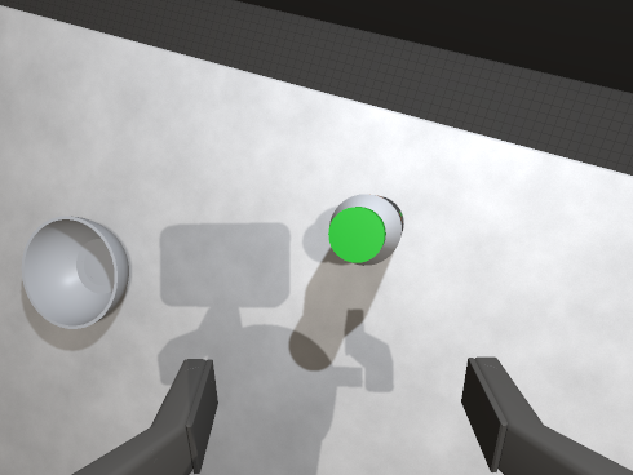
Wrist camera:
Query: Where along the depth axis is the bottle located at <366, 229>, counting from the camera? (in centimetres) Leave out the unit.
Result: 22.9
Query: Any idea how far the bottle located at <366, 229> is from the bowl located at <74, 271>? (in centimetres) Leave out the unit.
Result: 33.3
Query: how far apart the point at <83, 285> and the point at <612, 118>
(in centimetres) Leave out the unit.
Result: 106.1
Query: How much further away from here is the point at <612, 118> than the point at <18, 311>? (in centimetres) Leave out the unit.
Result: 49.3
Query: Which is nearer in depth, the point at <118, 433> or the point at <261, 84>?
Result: point at <261, 84>
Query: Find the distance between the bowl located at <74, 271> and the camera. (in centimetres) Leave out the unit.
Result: 42.5
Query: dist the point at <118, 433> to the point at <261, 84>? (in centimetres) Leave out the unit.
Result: 37.0
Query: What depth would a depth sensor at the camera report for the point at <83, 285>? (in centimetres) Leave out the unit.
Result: 42.6
